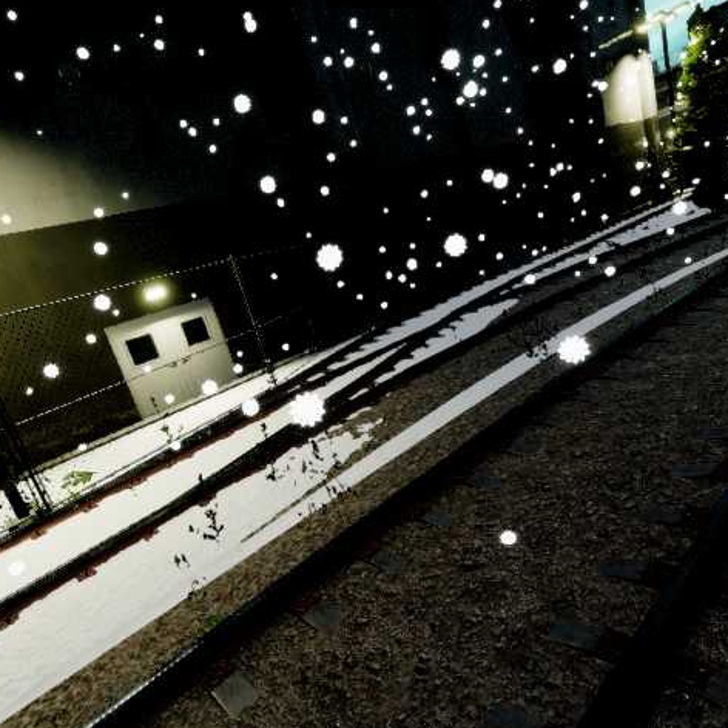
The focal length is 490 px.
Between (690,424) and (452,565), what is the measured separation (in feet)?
8.55

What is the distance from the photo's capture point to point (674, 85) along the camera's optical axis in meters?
35.9

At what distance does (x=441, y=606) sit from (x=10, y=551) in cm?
574

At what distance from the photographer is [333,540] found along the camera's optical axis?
371cm

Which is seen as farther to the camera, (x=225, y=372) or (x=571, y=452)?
(x=225, y=372)

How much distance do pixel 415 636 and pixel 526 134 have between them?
26.4 meters

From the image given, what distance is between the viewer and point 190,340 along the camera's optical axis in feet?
43.9

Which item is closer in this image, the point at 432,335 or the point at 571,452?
the point at 571,452

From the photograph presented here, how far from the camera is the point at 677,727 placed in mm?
2027

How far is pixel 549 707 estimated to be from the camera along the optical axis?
2.24m

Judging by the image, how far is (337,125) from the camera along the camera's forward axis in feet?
48.4

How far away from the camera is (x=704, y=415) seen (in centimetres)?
460

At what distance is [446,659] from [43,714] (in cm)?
278

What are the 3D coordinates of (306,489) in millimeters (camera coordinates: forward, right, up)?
(5482, -671, -1447)

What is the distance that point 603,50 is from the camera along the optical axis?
30716 mm

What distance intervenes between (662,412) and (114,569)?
18.1 feet

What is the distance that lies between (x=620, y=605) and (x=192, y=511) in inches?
170

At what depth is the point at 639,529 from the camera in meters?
3.31

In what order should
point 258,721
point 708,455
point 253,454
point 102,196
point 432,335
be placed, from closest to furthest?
point 258,721
point 708,455
point 253,454
point 432,335
point 102,196

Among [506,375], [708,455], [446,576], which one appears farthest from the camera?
[506,375]

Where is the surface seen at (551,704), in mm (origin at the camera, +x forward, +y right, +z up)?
(2257, 869, -1595)

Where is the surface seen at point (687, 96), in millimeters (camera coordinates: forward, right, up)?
(32574, 19150, 15797)
